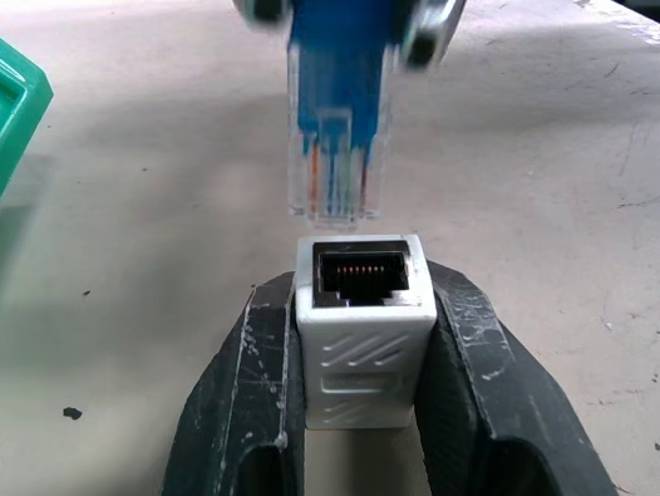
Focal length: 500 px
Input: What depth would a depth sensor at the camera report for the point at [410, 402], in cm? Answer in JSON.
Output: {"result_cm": 8.5}
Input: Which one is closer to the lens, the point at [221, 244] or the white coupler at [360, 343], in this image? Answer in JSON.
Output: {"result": "white coupler at [360, 343]"}
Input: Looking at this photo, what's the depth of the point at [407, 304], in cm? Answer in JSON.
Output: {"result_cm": 7.5}
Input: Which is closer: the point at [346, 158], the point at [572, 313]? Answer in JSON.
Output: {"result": "point at [346, 158]"}
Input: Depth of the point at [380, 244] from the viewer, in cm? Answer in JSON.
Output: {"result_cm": 8.5}
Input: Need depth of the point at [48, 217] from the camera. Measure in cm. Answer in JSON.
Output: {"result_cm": 12.6}
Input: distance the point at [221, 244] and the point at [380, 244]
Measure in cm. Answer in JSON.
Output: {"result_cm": 4.9}
